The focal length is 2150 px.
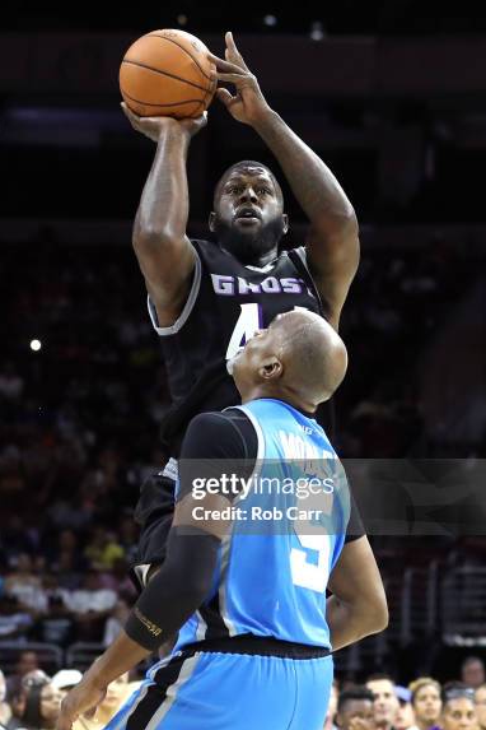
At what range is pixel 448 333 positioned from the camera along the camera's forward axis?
103ft

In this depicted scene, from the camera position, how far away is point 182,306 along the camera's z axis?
6789 millimetres

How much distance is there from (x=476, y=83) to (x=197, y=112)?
75.7 ft

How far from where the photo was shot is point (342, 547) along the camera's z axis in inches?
242

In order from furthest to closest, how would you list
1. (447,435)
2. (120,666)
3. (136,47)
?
(447,435)
(136,47)
(120,666)

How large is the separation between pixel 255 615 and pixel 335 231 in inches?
76.5

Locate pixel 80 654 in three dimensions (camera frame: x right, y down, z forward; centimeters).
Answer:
(-138, 246, 1834)

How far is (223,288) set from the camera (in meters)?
6.81

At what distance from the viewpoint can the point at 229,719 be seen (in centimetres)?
527

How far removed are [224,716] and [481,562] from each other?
17.1 m

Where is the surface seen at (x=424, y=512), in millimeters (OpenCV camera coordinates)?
(1187, 966, 14085)

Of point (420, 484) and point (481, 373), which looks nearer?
point (420, 484)

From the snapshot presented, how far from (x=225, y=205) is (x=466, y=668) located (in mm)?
11009

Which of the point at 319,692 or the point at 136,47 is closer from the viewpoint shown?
the point at 319,692

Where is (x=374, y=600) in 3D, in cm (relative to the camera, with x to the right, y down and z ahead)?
(39, 69, 632)

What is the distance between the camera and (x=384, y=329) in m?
31.0

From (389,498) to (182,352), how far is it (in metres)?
5.51

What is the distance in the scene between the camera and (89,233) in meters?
33.5

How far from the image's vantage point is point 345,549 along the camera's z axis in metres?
6.18

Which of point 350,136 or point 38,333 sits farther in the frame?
point 350,136

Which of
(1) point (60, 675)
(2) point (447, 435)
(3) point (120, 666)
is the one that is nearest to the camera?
(3) point (120, 666)

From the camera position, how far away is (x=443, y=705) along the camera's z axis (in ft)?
41.8

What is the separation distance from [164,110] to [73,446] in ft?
59.7
